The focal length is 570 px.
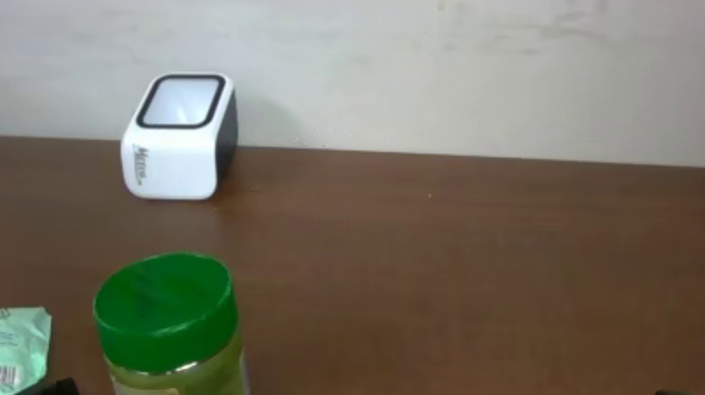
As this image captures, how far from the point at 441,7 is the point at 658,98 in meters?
0.238

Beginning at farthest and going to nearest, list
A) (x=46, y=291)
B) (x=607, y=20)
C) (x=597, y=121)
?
1. (x=597, y=121)
2. (x=607, y=20)
3. (x=46, y=291)

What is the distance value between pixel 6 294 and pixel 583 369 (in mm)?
402

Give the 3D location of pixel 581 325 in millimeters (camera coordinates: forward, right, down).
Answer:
(376, 153, 86)

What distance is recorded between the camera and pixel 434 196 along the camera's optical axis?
54.5 centimetres

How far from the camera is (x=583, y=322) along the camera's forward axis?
14.88 inches

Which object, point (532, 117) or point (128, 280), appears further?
point (532, 117)

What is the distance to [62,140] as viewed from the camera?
0.681m

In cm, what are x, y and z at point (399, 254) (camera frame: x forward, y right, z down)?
(45.5, 3.8, 4.6)

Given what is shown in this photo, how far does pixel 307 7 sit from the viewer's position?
58.3cm

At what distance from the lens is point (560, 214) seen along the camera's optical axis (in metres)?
0.511

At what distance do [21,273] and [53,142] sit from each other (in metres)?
0.293

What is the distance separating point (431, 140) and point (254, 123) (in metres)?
0.201

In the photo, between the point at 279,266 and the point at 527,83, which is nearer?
the point at 279,266

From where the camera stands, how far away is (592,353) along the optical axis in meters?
0.352

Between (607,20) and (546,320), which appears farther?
(607,20)

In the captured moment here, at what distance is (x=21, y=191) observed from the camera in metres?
0.562

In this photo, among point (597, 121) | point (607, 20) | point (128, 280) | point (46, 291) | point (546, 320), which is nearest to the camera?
point (128, 280)

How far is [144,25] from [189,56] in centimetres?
5.7

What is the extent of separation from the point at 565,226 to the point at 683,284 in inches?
4.09

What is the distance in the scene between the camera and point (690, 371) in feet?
1.108

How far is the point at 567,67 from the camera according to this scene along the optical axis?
57.3 centimetres

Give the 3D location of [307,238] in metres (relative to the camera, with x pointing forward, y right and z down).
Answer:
(0.478, -0.038, 0.035)
